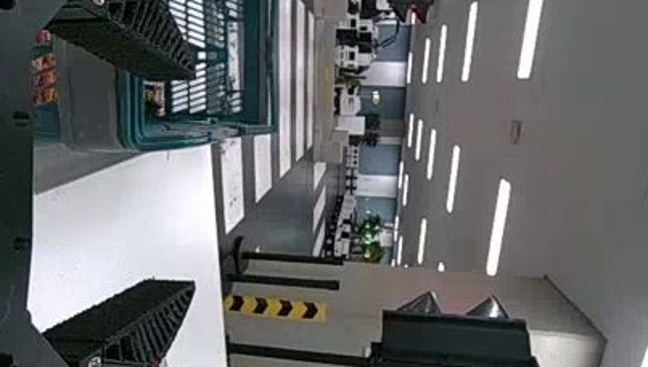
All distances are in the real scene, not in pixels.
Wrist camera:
d(the spot at (x=571, y=192), the spot at (x=598, y=36)) - 3.9 ft.
the spot at (x=303, y=81) distance from viewpoint - 17.5 ft.
depth reading for the spot at (x=393, y=131) - 36.7 ft.
the spot at (x=598, y=36) distance from lens - 8.4 ft.
lens-to-spot at (x=397, y=313) distance - 6.0 ft.
distance between the spot at (x=303, y=81) and the spot at (x=397, y=313) - 13.8 ft.
depth reading for the spot at (x=571, y=192) - 9.1 ft.
camera-to-spot at (x=282, y=293) distance - 9.0 ft.
